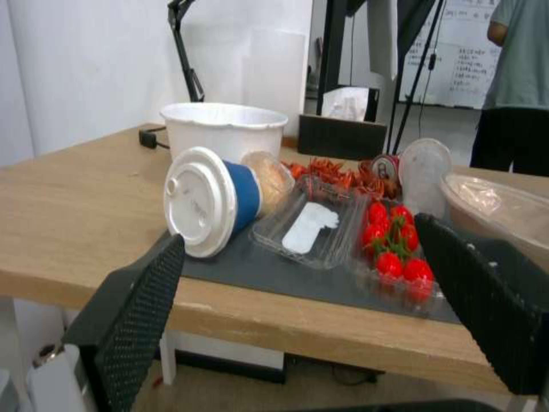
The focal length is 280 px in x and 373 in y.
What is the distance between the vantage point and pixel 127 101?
86.4 centimetres

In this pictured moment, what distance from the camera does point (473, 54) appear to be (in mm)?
2266

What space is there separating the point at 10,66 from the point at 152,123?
421 millimetres

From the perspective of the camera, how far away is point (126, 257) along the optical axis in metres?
0.292

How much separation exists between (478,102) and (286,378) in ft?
7.988

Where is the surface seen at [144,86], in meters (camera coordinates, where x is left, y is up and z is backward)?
(0.401, 0.287, -0.846)

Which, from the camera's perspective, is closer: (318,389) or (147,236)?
(147,236)

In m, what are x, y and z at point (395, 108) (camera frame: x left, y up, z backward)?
(-1.011, 0.655, -2.349)

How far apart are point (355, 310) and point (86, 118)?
3.224 feet

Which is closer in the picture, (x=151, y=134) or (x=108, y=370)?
(x=108, y=370)

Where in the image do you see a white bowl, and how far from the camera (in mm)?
(222, 129), 398 mm

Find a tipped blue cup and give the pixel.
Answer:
[214,197]

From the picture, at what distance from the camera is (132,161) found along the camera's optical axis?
549 mm

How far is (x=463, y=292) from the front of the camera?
0.088 meters

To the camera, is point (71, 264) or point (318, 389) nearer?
point (71, 264)

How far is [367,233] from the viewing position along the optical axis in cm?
33.4

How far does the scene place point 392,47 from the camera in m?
1.185

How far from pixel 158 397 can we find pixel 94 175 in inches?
30.45

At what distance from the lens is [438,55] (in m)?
2.289
